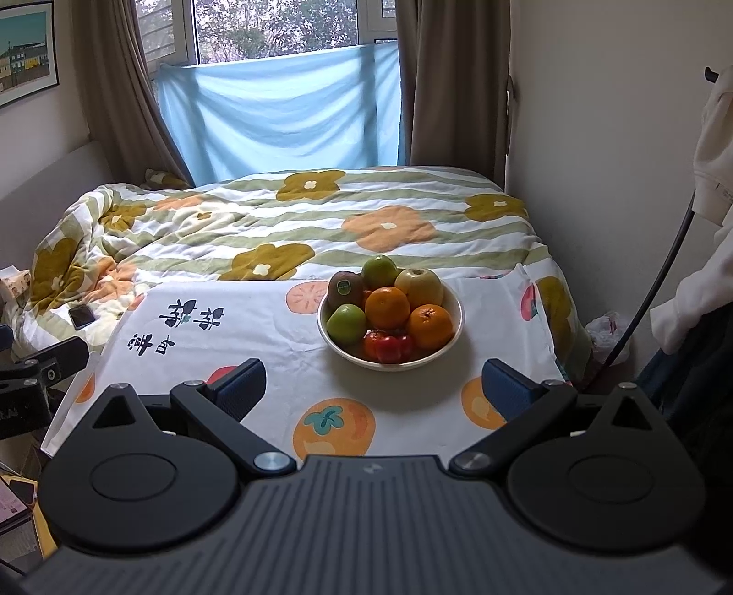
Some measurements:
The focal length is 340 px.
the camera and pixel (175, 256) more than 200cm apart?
no
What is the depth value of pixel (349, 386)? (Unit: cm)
Somewhere near 41.0cm.
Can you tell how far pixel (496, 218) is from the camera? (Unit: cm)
It's 106.6cm away.
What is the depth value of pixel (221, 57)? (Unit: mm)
The depth is 1366mm.
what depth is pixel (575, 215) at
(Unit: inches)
I'd say 39.1in.
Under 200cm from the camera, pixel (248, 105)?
yes
